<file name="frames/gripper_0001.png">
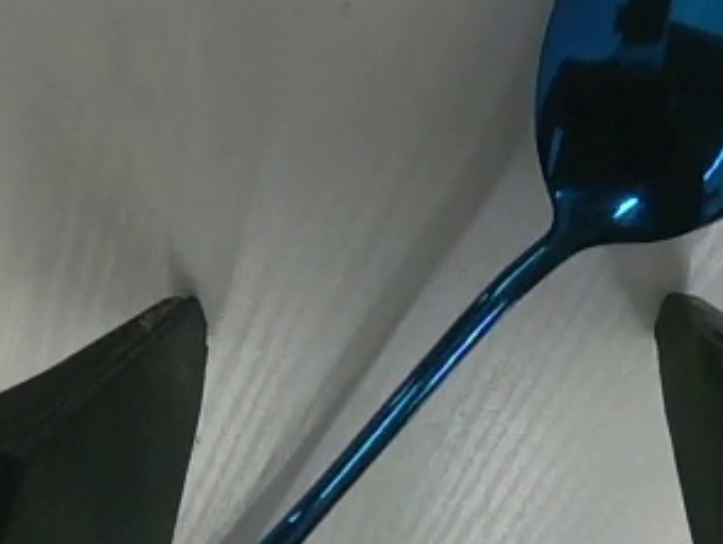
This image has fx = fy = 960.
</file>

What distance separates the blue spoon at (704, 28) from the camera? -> 0.110 m
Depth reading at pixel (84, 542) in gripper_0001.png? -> 0.104 m
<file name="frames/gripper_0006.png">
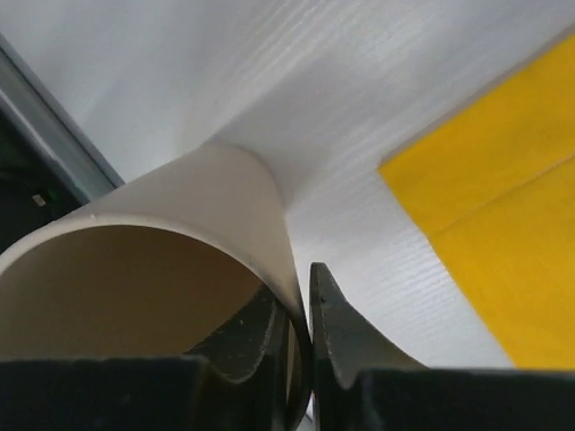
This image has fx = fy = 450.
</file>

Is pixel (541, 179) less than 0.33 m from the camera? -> yes
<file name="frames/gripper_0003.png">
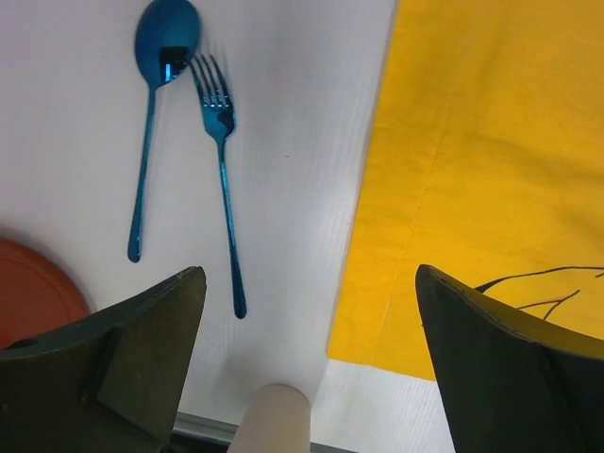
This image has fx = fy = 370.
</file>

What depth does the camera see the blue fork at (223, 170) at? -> 0.270 m
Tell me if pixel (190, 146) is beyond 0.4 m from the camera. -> no
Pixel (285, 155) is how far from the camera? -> 0.260 m
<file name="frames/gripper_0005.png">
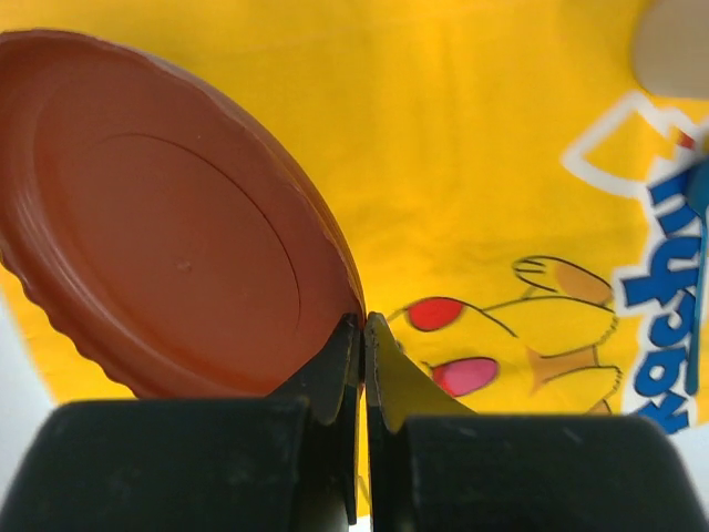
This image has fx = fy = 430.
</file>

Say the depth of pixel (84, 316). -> 0.191 m
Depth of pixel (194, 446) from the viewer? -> 0.032 m
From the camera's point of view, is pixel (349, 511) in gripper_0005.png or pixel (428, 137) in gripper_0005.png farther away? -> pixel (428, 137) in gripper_0005.png
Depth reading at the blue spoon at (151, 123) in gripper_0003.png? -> 0.263 m
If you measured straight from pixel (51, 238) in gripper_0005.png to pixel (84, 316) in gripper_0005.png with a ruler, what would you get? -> 0.037 m
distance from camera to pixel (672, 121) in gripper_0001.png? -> 0.116 m
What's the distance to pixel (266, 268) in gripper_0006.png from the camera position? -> 0.101 m
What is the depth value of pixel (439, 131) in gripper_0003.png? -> 0.237 m
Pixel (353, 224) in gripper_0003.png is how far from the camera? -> 0.275 m
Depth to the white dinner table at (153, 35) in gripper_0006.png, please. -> 0.218 m
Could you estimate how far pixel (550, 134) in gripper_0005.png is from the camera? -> 0.265 m
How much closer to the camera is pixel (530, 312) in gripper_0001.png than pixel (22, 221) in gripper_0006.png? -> 0.111 m
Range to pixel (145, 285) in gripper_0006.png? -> 0.172 m
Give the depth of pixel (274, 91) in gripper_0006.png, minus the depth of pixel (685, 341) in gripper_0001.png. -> 0.074 m
